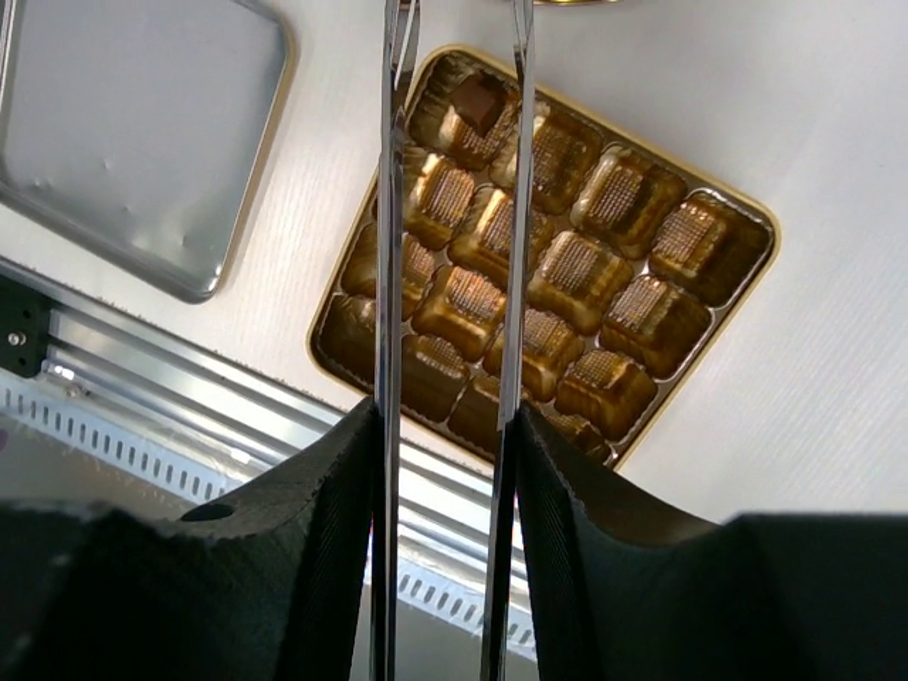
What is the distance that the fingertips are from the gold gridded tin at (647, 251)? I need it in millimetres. 167 millimetres
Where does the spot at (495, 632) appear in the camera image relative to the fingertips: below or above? below
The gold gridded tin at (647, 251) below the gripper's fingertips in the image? no
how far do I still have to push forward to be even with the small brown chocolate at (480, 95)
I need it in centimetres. 17 centimetres
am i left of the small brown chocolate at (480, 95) yes
